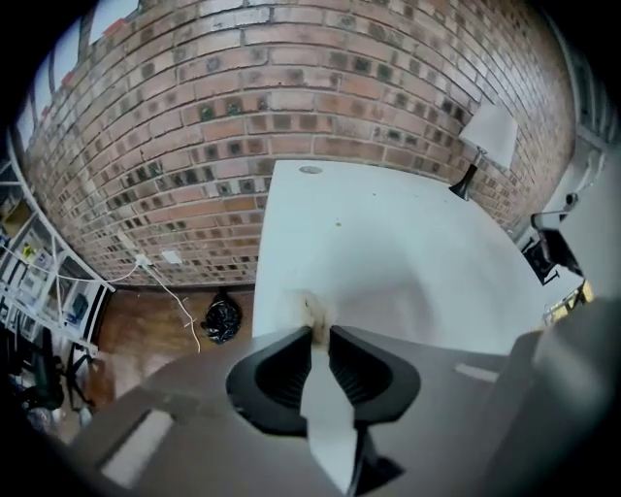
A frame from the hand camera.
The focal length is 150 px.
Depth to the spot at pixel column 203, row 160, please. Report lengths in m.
Roughly 0.338m
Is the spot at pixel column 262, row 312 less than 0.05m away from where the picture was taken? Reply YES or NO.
NO
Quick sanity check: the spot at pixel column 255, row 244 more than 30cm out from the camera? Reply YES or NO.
YES
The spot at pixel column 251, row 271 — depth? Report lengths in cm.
Roughly 78.2cm
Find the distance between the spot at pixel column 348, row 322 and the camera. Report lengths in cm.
Roughly 12.0cm
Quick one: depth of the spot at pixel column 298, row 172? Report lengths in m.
Roughly 0.328m
